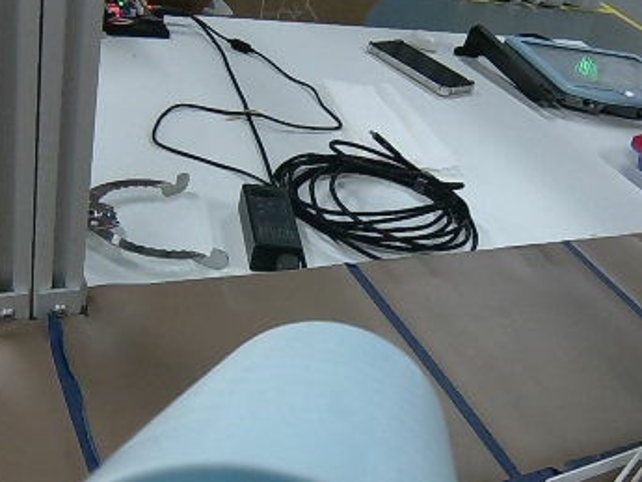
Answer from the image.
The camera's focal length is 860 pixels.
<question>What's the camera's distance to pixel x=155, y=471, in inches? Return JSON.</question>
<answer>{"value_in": 5.1}</answer>
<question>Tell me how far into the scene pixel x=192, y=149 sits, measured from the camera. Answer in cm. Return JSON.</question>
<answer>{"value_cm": 95.3}</answer>
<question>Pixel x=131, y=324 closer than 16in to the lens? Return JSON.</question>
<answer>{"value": false}</answer>
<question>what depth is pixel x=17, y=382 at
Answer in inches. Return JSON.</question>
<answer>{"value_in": 20.6}</answer>
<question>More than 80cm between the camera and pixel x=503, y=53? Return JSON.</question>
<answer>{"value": true}</answer>
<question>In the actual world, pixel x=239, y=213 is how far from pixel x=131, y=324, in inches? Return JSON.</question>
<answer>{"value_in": 11.2}</answer>
